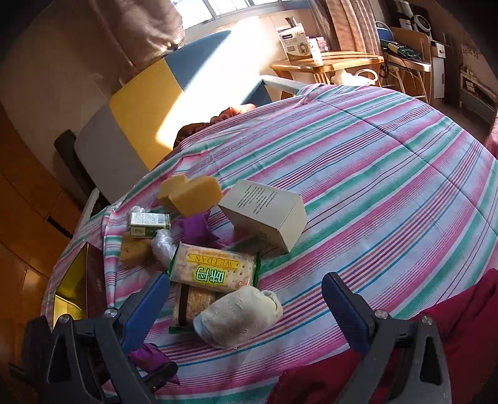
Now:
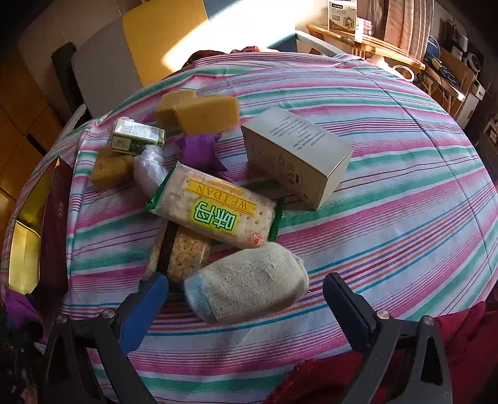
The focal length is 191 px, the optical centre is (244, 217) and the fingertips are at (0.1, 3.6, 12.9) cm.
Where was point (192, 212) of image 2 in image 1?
[194, 275]
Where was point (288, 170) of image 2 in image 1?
[258, 229]
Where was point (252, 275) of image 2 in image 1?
[230, 308]
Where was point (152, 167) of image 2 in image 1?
[165, 247]
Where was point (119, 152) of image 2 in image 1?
[138, 237]
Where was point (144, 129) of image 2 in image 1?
[153, 217]
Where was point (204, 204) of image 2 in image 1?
[202, 269]
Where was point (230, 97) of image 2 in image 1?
[211, 176]
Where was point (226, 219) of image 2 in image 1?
[218, 276]
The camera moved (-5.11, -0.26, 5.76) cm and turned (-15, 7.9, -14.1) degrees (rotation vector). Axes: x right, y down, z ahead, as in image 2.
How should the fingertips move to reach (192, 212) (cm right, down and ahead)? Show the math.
In image 1: (194, 275)
Lens distortion: too large to triangulate
Depth ≈ 14.1 cm
Right of the camera ≈ -4.0 cm
Down from the camera ≈ -0.4 cm
Offset = (right, down, depth) - fingertips = (-4.0, -0.4, 14.1) - (0.1, 3.6, 12.9) = (-4.1, -4.0, 1.2) cm
Between the fingers? no
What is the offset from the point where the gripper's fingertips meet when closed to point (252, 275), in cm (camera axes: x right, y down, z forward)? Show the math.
In image 1: (230, 308)
Lens distortion: too large to triangulate
Depth ≈ 10.1 cm
Right of the camera ≈ 0.5 cm
Down from the camera ≈ 3.2 cm
Offset = (right, down, depth) - fingertips = (0.5, 3.2, 10.1) - (0.1, 3.6, 12.9) = (0.4, -0.4, -2.8) cm
Between the fingers? maybe
